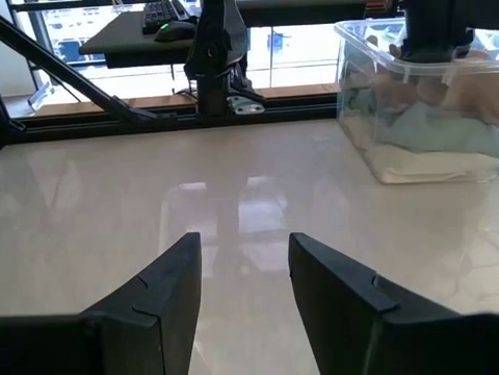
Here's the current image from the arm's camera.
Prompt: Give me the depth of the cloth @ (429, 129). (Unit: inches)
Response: 14.7

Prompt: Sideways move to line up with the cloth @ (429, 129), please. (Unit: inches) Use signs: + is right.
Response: +8.9

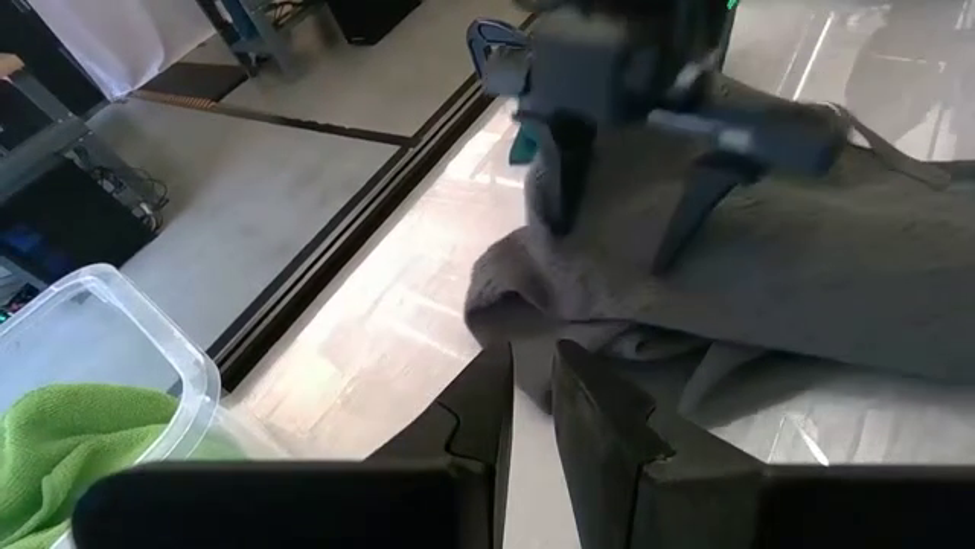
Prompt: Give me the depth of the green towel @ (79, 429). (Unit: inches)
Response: 10.9

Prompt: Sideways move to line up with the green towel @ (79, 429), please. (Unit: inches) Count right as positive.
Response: -9.6

